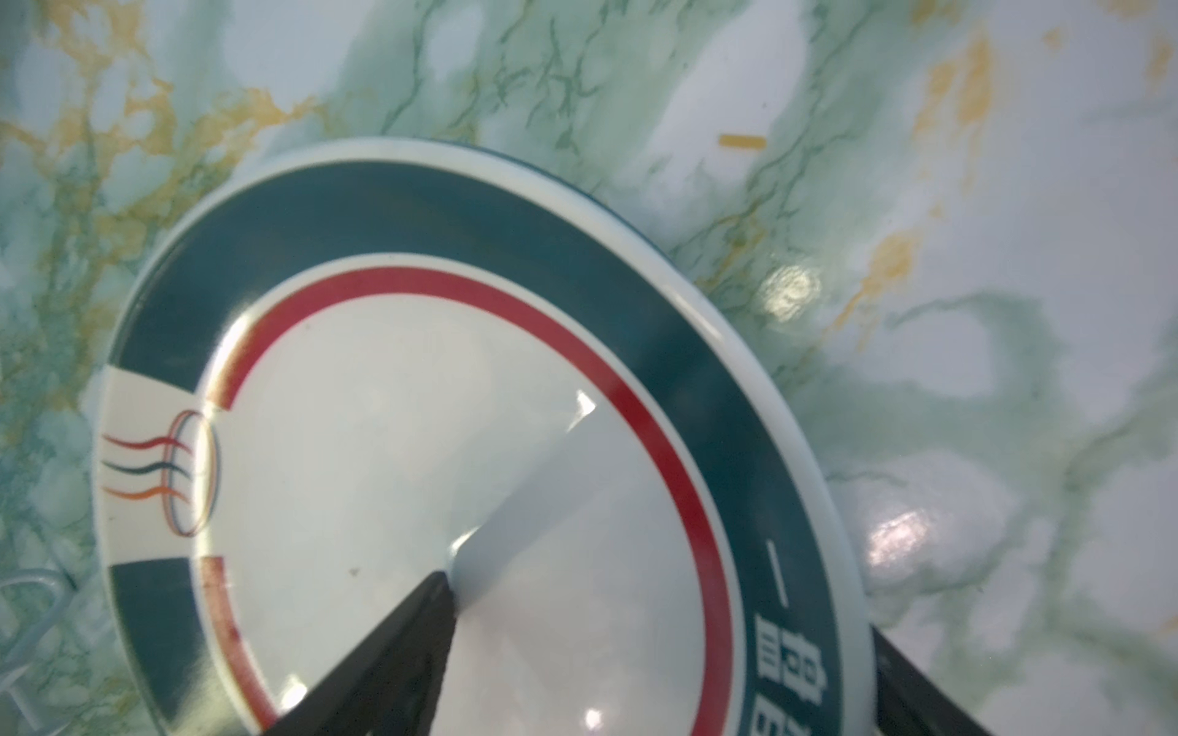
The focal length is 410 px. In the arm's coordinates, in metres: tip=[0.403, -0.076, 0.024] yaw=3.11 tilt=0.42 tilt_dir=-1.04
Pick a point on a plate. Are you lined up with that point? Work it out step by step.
Plate: at (394, 414)
Spot straight below the gripper: (618, 591)
Error right in the image ≈ -0.053 m
Error up in the image ≈ 0.036 m
Image right, in the arm's axes = (cos(yaw), sin(yaw)) = (cos(3.11), sin(3.11)) = (-1.000, 0.032)
Image up, in the arm's axes = (-sin(yaw), cos(yaw)) = (-0.032, -1.000)
Move = error right * image right + error up * image up = -0.053 * (-1.000, 0.032) + 0.036 * (-0.032, -1.000) = (0.052, -0.038) m
Goal = tip + move = (0.403, -0.076) + (0.052, -0.038) = (0.455, -0.114) m
Distance to move = sqrt(0.052^2 + (-0.038)^2) = 0.064 m
Lined up (within 0.02 m)? 0.064 >= 0.02, so no
